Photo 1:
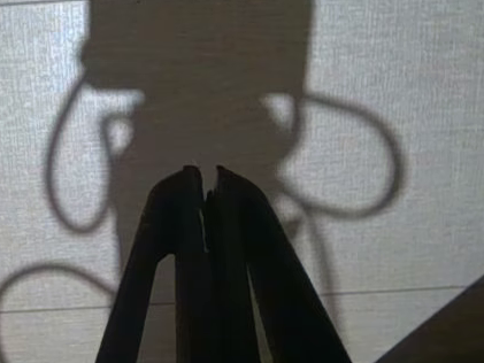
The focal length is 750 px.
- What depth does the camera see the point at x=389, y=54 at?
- ~46.4 cm
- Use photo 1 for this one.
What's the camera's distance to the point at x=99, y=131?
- ~45.5 cm
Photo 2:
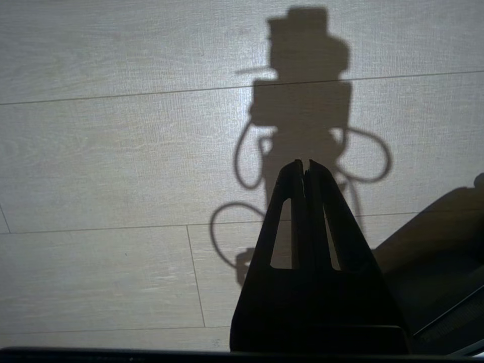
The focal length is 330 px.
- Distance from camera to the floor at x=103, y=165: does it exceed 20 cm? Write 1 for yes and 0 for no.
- 1
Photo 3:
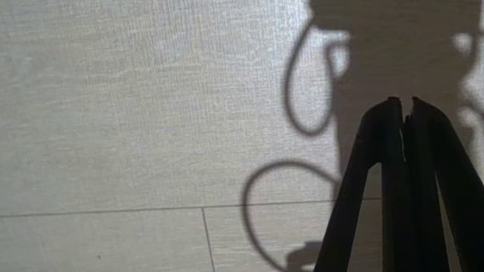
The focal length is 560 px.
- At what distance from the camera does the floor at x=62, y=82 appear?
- ~50.4 cm
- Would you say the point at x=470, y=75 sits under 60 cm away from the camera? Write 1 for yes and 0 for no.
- 1
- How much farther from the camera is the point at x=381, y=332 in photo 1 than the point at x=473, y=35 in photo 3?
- 9.8 cm
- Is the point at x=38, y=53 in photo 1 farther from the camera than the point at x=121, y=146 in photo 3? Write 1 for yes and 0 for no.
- 0
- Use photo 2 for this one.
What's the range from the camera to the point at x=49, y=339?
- ~62.8 cm
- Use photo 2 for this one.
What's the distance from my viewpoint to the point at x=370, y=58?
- ~40.8 cm
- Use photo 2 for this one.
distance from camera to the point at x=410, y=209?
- ~46.4 cm
